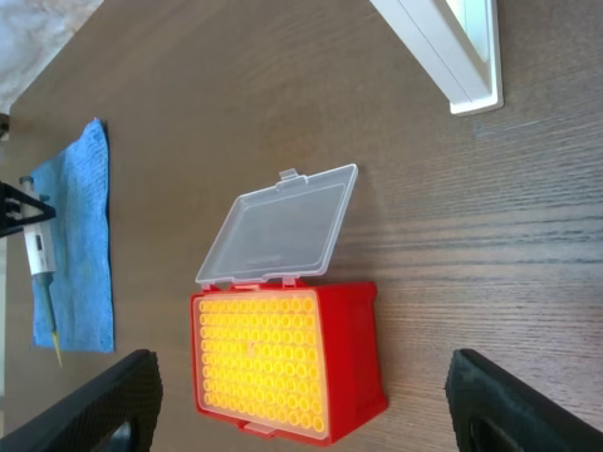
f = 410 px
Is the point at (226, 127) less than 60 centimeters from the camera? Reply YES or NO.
YES.
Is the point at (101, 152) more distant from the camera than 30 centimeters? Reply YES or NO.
YES.
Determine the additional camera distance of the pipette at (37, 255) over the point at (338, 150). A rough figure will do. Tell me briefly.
Around 32 centimeters, I think.
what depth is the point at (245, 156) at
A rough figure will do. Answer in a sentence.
The point at (245, 156) sits about 36 centimeters away.
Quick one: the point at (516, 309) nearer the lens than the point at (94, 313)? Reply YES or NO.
YES.
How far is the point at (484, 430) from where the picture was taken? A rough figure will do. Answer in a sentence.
The point at (484, 430) sits about 8 centimeters away.
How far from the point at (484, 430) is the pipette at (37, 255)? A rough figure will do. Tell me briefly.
Looks like 69 centimeters.
